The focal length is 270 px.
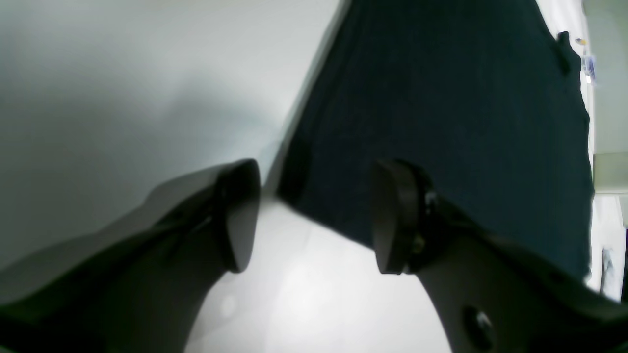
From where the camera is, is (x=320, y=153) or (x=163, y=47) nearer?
(x=163, y=47)

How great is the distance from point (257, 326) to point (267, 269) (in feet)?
0.08

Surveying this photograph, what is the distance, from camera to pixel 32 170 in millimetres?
77

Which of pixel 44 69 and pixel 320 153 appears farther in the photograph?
pixel 320 153

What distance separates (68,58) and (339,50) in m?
0.12

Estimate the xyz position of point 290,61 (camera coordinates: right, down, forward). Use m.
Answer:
(-0.014, -0.057, 0.130)

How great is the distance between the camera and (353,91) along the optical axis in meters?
0.15

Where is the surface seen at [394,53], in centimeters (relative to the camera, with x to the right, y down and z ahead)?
(4.9, -8.3, 17.5)

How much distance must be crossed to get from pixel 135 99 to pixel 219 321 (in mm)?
89

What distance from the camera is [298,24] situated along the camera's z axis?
134 mm

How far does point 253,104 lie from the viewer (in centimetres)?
11.8

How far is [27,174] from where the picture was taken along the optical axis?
0.252 feet

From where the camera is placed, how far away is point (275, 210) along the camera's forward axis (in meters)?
0.12

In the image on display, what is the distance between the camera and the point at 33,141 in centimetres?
7.8

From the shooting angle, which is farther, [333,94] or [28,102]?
[333,94]

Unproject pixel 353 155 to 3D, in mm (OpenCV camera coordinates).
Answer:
(19, -13, 150)

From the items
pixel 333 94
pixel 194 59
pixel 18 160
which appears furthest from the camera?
pixel 333 94

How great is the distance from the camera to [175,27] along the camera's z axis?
4.02 inches

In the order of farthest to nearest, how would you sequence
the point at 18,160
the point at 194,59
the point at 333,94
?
the point at 333,94 > the point at 194,59 > the point at 18,160

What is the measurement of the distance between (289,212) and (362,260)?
0.05 m

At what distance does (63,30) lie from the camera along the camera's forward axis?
0.272ft
